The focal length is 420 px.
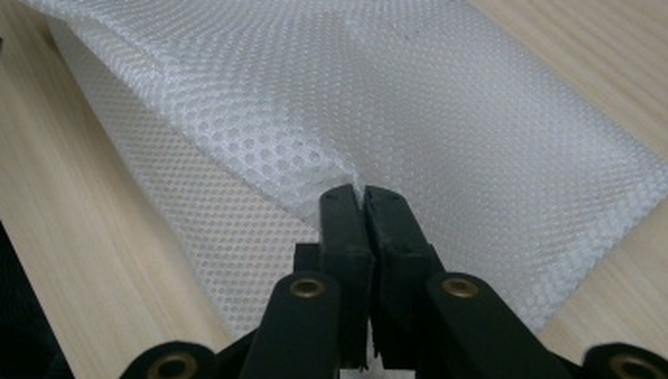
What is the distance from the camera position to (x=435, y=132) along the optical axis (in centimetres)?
19.4

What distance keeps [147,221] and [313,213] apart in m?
0.13

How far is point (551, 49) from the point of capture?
0.22 meters

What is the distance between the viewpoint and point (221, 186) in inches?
7.89

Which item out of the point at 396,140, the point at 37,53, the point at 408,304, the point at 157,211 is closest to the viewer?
the point at 408,304

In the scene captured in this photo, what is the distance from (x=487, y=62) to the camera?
212 millimetres

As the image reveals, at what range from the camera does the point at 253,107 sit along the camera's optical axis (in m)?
0.12

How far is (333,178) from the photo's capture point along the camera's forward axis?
4.40 inches

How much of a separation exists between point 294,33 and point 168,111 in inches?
3.50

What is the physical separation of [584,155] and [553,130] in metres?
0.02

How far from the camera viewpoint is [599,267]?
184 mm

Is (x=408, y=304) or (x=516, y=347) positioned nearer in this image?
(x=516, y=347)

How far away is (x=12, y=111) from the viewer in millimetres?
230

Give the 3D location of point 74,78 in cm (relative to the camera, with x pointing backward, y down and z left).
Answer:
(-23.4, -6.3, 14.8)

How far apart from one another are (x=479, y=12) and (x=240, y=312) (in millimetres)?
195

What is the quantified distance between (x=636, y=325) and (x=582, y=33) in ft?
0.47

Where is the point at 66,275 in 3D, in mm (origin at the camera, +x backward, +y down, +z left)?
(-200, 42, 131)

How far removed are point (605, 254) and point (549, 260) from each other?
0.02m

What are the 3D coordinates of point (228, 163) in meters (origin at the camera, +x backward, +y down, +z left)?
(-0.117, -0.007, 0.030)

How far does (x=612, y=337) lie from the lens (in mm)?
176

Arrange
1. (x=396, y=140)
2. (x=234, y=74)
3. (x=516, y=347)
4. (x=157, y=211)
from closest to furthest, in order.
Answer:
(x=516, y=347) → (x=234, y=74) → (x=396, y=140) → (x=157, y=211)

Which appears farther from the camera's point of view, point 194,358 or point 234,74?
point 234,74
